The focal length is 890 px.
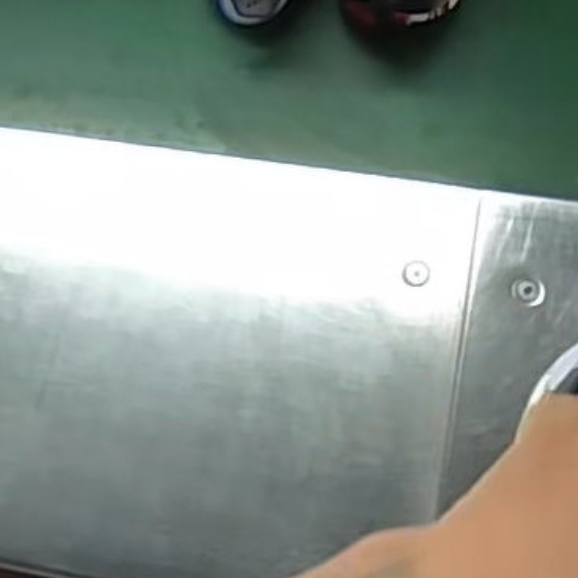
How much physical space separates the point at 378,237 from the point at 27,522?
0.232 metres

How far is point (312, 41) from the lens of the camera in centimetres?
58.0

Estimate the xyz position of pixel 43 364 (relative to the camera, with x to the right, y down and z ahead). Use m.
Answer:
(-0.131, 0.040, 0.498)

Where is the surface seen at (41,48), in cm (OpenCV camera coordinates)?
(-17.1, -16.7, 61.8)

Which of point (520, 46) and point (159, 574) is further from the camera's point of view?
point (520, 46)

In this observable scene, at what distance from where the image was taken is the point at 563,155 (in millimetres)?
512

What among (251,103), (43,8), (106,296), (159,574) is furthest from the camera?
(43,8)

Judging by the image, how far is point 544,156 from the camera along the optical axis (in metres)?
0.515

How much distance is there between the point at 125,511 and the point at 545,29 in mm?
382

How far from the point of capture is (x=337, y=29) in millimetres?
580

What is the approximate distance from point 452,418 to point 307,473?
77 mm

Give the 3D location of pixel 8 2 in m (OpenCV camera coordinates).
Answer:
(-0.201, -0.206, 0.638)

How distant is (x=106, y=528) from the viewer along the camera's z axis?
1.519ft

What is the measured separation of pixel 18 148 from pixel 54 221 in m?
0.068

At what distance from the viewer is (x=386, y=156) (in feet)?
1.754

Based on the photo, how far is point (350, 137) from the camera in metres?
0.547

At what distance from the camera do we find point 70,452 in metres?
0.480

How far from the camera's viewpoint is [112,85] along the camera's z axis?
59.2 centimetres

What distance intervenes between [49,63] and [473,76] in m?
0.288

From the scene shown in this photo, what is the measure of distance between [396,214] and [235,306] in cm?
10.3

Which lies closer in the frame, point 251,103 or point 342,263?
point 342,263

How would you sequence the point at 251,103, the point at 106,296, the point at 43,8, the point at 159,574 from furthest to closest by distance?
the point at 43,8 → the point at 251,103 → the point at 106,296 → the point at 159,574

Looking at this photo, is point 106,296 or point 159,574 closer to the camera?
point 159,574
